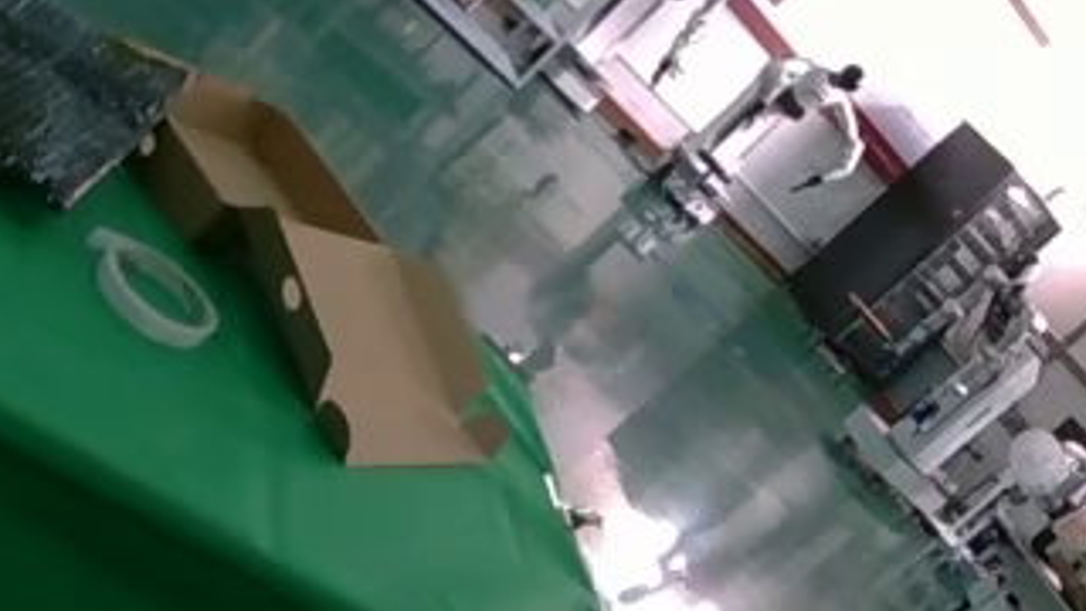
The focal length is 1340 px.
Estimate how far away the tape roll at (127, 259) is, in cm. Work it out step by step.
True span ≈ 10.4 cm
Edge pixels: (93, 232), (201, 340)
Span in pixels = √((201 - 93)² + (340 - 232)²) = 153 px
Distance from the camera = focal length · true span / span in pixels = 1340 · 10.4 / 153 = 91.1 cm
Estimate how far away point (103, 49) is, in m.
1.037
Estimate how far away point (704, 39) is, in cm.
812.5
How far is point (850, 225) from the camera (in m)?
8.582
